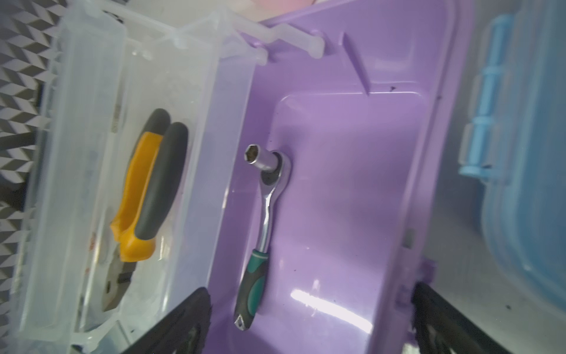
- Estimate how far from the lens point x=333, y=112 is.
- roughly 16.4 cm
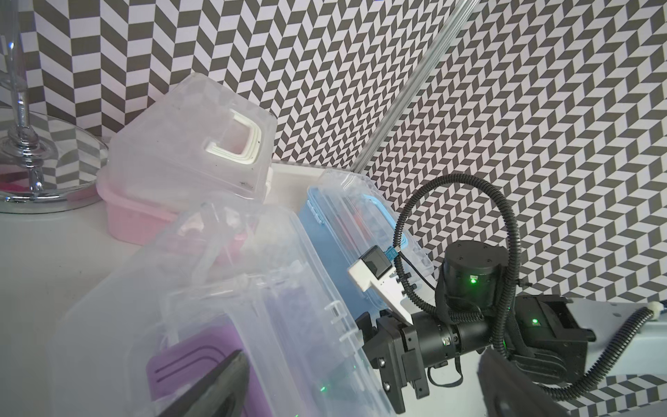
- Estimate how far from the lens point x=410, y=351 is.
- roughly 23.4 cm
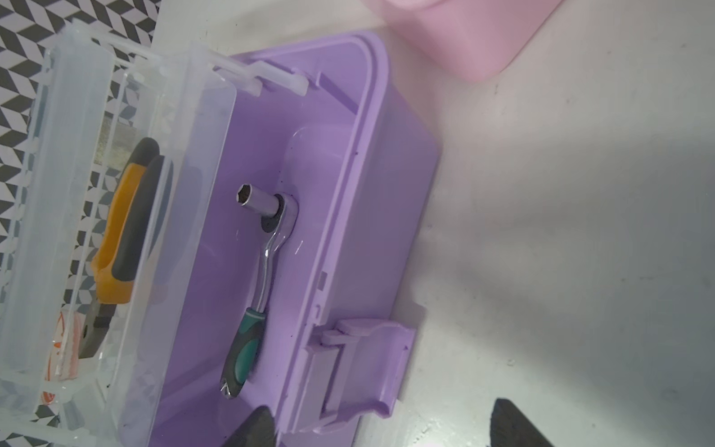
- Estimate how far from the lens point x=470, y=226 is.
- roughly 15.9 cm
